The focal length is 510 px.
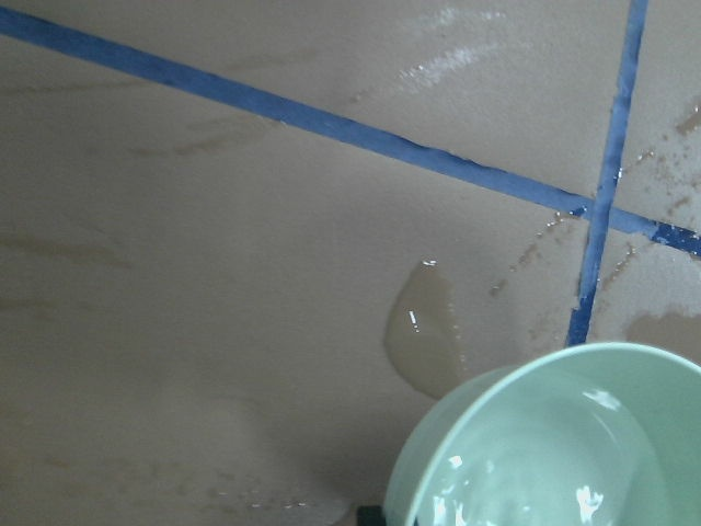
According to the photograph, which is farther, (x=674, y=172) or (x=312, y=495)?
(x=674, y=172)

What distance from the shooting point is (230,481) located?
0.191 meters

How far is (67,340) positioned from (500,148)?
0.188 metres

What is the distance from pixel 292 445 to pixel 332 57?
0.509 ft

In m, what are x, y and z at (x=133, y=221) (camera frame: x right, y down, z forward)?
(-0.080, -0.016, 0.186)

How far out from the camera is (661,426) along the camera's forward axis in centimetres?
18.7

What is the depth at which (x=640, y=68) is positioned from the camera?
0.245 meters

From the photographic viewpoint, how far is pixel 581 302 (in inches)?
9.13

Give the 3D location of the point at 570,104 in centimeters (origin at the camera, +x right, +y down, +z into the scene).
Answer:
(10.1, -7.4, 23.4)

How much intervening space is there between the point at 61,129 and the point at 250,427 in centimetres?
12.8

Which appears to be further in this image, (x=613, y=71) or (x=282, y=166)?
(x=613, y=71)

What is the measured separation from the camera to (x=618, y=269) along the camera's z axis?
0.237 meters

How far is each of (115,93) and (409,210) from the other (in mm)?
120

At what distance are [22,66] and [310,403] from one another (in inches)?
6.34

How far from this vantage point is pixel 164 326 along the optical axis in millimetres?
187

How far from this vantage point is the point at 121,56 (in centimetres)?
18.7

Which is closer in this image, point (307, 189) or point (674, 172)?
point (307, 189)

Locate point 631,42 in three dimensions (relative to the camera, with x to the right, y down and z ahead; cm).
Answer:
(13.5, -10.8, 24.4)

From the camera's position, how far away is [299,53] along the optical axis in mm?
203

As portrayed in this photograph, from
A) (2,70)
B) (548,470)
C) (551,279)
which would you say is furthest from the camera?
(551,279)

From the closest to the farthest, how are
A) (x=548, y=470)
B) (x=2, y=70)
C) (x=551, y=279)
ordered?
(x=2, y=70) → (x=548, y=470) → (x=551, y=279)

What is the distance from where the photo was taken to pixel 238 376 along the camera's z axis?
19.3 cm

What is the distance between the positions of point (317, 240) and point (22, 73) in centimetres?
12.0
